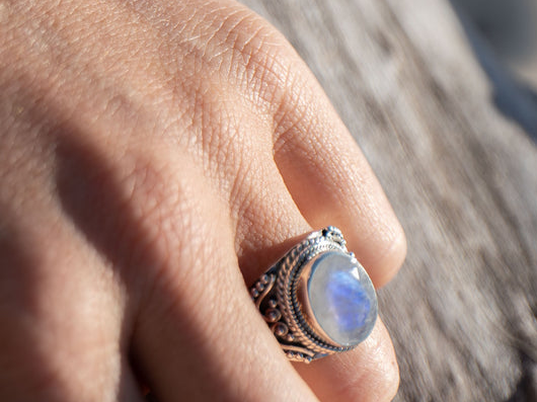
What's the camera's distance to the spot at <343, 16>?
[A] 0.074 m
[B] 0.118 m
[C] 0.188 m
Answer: C
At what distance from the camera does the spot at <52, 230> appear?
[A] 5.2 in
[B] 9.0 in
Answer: A
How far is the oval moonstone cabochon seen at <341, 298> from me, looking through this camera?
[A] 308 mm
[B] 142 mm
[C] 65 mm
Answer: B
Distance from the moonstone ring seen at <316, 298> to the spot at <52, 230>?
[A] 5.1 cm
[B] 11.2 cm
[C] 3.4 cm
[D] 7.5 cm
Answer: C
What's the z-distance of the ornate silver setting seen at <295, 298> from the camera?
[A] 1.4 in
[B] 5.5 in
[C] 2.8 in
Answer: B
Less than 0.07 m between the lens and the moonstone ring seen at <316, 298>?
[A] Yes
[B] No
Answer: B
